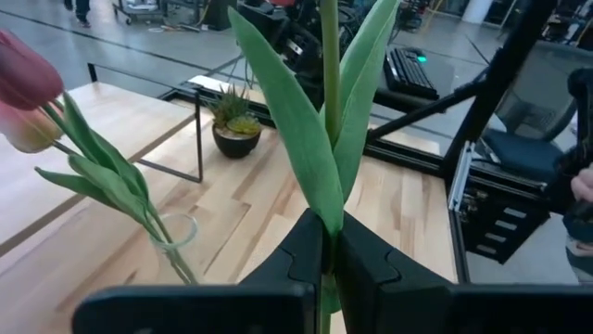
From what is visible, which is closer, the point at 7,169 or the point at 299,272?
the point at 299,272

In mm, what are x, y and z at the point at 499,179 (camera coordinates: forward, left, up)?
(719, -485, -23)

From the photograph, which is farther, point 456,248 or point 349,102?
point 456,248

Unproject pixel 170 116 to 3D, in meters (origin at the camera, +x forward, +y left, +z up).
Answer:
(0.477, 0.205, 0.085)

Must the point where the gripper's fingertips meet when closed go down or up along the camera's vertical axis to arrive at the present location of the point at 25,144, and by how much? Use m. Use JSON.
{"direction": "up", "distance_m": 0.036}

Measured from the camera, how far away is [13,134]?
7.64 inches

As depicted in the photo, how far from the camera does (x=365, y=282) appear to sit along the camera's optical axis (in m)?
0.065

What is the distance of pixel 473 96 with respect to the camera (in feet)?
1.935

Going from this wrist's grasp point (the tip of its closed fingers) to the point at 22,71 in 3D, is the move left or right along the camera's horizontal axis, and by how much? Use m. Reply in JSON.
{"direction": "left", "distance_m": 0.166}

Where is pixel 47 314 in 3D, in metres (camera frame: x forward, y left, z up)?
(0.349, 0.295, -0.169)

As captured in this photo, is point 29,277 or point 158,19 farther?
point 158,19

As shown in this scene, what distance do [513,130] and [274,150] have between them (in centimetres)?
223.9

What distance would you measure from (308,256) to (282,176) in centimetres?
58.9

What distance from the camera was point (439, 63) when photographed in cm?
125.6

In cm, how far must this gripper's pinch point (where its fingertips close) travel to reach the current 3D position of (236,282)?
37.2

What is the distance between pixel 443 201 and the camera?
0.666 metres

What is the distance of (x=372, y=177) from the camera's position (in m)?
0.682

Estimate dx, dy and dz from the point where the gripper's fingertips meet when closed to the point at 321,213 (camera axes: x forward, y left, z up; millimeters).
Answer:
(-14, 3, 5)

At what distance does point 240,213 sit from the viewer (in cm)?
54.5

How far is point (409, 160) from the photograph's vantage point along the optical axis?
0.735 metres

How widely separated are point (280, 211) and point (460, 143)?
42.4 centimetres

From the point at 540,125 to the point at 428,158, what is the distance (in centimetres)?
206.1

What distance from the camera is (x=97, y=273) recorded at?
402mm

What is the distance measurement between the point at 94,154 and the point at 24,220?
12.9cm

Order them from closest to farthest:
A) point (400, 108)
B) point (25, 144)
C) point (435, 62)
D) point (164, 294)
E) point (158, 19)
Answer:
point (164, 294) < point (25, 144) < point (400, 108) < point (435, 62) < point (158, 19)

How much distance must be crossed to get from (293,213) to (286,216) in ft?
0.053

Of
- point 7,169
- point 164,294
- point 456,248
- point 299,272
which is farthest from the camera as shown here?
point 456,248
